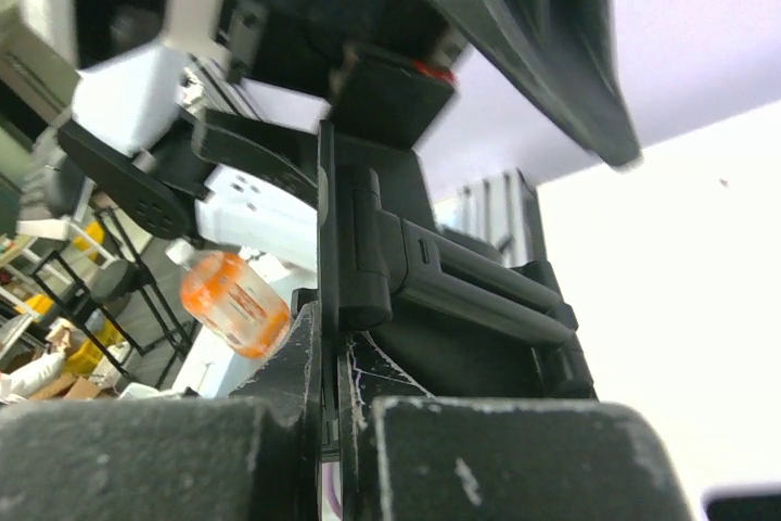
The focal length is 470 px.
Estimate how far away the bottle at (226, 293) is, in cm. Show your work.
Real size ≈ 10.1 cm
Endpoints: (199, 321), (252, 268)
Apparent size = sqrt((252 - 199)^2 + (321 - 268)^2) = 75 px
Depth = focal length * real size / apparent size = 470 * 10.1 / 75 = 63.3 cm
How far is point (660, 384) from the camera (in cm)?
36.2
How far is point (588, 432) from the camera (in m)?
0.03
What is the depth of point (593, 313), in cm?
43.8
